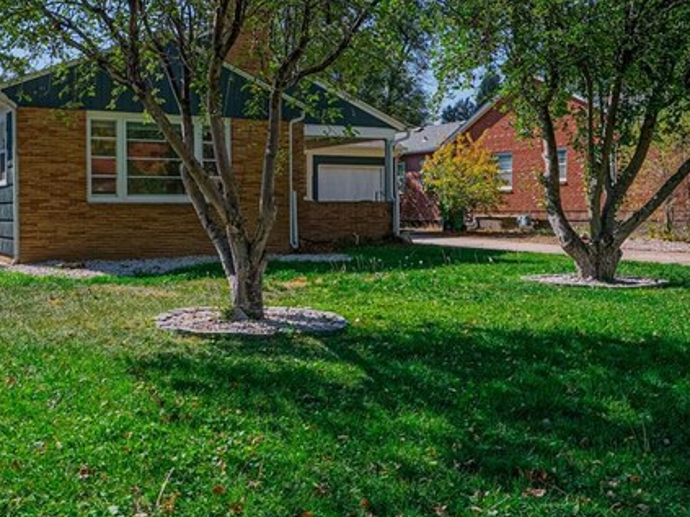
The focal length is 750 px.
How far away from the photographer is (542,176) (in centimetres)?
1049

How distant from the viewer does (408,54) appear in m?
7.85

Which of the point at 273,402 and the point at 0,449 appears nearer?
the point at 0,449

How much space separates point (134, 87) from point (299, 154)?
9.66 m

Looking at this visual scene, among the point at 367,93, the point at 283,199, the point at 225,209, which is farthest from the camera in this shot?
the point at 367,93

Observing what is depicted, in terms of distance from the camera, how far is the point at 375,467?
3476mm

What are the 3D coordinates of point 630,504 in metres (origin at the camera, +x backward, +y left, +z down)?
(-3.19, -1.16, 1.01)

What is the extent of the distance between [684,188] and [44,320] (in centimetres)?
1587

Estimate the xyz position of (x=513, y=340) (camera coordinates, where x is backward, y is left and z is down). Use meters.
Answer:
(-6.13, -1.34, 0.65)

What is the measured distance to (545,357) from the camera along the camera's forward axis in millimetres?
5549

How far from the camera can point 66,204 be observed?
12.9 metres

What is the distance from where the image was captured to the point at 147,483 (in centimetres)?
319

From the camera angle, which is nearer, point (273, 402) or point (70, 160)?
point (273, 402)

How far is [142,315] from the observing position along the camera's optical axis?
285 inches

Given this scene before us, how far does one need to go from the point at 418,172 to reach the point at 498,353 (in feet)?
84.4

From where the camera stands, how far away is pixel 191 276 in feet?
34.9

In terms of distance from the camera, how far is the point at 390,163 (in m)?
18.1

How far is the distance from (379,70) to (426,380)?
3861 millimetres

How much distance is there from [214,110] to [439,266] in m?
6.33

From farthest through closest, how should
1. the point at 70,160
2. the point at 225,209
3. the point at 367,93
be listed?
the point at 367,93 > the point at 70,160 > the point at 225,209

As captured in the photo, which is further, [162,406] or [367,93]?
[367,93]

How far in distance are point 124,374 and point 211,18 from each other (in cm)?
364

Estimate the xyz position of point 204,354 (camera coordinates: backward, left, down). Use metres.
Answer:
(-5.55, 1.05, 0.71)
